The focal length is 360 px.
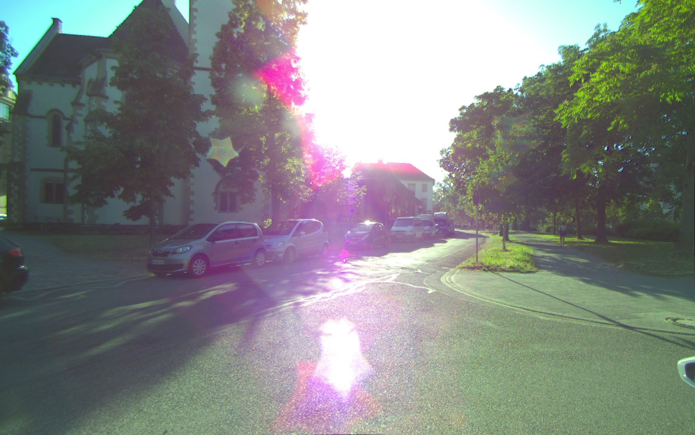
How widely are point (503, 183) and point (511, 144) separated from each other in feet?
38.2

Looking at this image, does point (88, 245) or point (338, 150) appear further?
point (338, 150)

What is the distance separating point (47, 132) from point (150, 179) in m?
24.5

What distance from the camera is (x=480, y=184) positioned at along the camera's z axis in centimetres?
2063

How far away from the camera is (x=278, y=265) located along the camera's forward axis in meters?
11.7

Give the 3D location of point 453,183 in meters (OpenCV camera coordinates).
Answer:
(13.29, -4.57, 46.08)

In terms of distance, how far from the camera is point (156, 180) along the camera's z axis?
47.7 ft

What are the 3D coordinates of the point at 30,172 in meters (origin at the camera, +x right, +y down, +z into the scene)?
(-26.50, -3.77, 29.58)

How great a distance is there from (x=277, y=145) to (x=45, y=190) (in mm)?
23582

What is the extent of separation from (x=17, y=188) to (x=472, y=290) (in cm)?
3593

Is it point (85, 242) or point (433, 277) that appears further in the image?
point (85, 242)

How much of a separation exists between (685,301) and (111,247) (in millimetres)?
18190

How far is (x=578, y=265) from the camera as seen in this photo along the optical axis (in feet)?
41.7

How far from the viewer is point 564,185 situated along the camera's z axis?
1021 inches

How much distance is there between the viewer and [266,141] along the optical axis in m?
19.1

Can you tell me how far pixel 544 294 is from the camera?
26.4ft

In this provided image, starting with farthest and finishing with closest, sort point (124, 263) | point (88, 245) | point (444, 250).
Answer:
point (444, 250)
point (88, 245)
point (124, 263)

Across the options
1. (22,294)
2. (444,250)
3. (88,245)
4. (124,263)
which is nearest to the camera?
(22,294)

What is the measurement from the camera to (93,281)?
8.61m

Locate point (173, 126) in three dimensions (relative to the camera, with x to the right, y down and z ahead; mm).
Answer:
(-6934, -3545, 14028)

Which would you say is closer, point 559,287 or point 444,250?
point 559,287

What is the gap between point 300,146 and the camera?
1899 cm

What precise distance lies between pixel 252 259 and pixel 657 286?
1097cm
